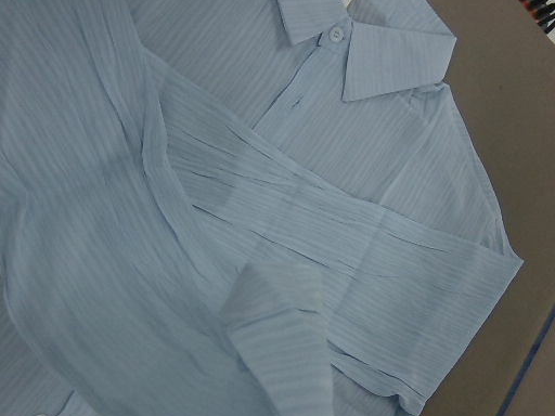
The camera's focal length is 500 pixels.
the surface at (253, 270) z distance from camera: 23.3 cm
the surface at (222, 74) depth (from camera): 38.6 cm
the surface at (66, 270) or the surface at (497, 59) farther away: The surface at (497, 59)
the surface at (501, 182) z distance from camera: 50.4 cm
